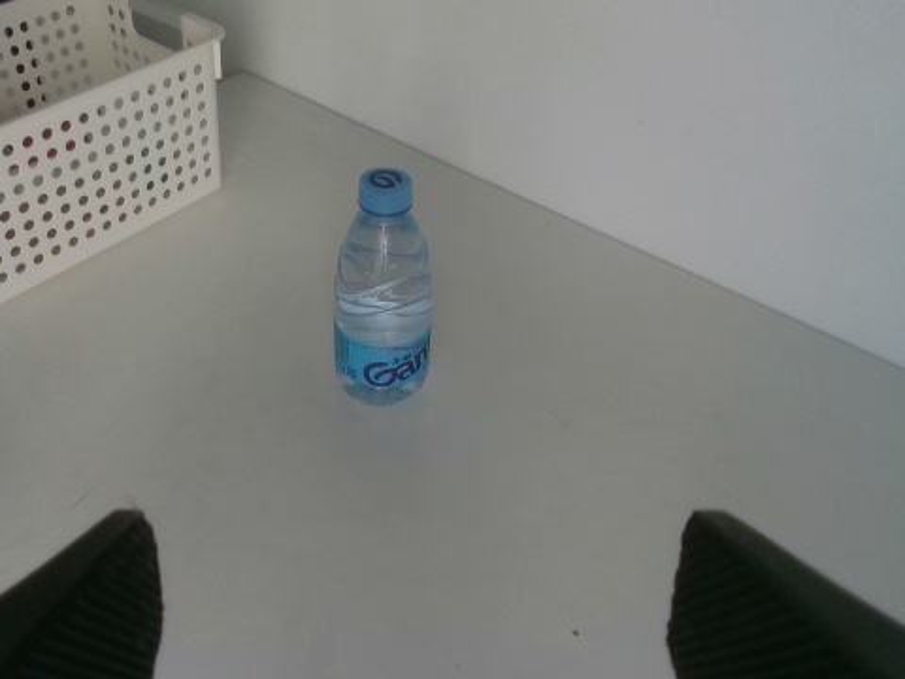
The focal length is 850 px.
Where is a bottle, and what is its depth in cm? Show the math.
Location: (383, 272)
Edges: (334, 286), (430, 286)
Apparent size = 430 - 334 = 96 px
True size: about 6.0 cm
Depth = focal length * true size / apparent size = 850 * 6.0 / 96 = 53.1 cm
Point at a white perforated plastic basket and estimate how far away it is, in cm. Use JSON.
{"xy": [31, 138], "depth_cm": 58.9}
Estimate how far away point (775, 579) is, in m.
0.094
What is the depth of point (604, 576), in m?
0.497
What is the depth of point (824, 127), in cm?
56.9
